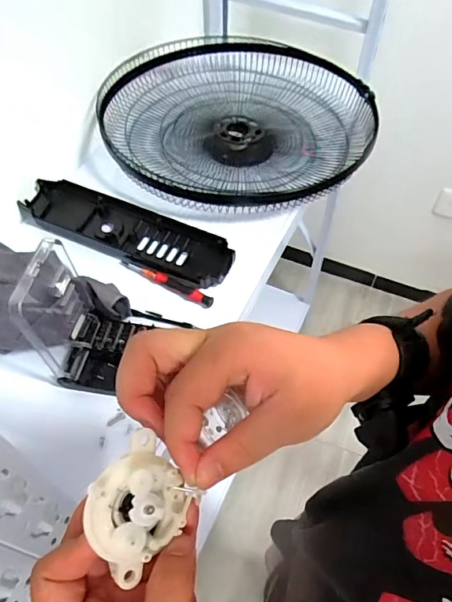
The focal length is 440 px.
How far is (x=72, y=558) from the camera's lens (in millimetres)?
193

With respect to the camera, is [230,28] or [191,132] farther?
[230,28]

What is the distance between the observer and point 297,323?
5.297 feet

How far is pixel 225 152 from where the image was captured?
0.879 m

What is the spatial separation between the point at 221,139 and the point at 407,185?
89.9 centimetres

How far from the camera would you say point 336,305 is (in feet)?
5.662

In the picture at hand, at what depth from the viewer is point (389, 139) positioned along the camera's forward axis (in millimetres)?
1409

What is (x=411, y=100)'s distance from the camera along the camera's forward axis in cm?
128.7

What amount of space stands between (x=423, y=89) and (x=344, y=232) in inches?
21.66

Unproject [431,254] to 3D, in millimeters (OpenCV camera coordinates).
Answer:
(783, -151, 1667)

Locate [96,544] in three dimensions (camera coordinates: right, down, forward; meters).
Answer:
(-0.057, 0.110, 0.182)

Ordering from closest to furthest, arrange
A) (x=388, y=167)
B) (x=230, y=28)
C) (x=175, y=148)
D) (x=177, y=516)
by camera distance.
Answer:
1. (x=177, y=516)
2. (x=175, y=148)
3. (x=230, y=28)
4. (x=388, y=167)

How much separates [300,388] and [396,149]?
1403 mm

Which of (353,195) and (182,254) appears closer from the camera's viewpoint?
(182,254)

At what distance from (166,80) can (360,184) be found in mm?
803

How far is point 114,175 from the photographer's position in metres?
0.830

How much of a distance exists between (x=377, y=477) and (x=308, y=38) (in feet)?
3.651

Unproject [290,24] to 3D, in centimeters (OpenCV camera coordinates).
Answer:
(15.7, -60.0, 112.9)

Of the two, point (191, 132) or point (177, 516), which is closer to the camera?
point (177, 516)

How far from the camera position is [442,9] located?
107.1 cm

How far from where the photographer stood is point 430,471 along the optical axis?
0.731 feet

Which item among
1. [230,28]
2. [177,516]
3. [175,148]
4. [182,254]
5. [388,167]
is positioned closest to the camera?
[177,516]

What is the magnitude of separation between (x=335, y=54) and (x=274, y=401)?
1162 millimetres
